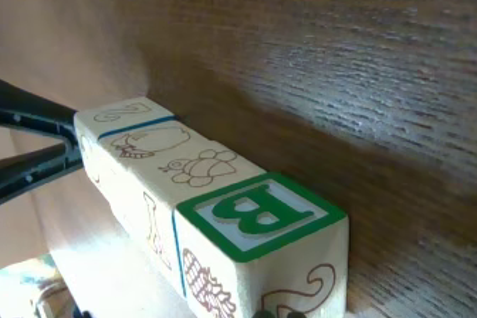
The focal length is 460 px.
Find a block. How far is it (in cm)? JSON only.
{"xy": [260, 230], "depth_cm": 9.9}
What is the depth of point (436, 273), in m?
0.09
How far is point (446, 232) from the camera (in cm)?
8.2
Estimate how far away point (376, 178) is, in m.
0.09
